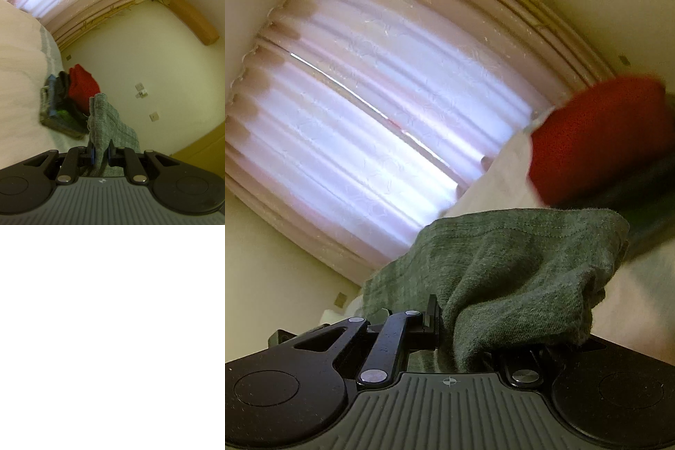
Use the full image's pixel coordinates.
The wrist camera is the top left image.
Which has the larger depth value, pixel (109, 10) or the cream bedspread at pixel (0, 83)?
The more distant is pixel (109, 10).
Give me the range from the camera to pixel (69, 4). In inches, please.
It's about 46.5 in away.
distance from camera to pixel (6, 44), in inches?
It's about 17.0 in away.
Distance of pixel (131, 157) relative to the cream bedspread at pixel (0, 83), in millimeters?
That's roughly 538 mm.
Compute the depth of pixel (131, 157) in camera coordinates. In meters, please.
0.089 m from the camera.
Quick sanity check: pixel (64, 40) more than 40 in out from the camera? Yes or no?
yes
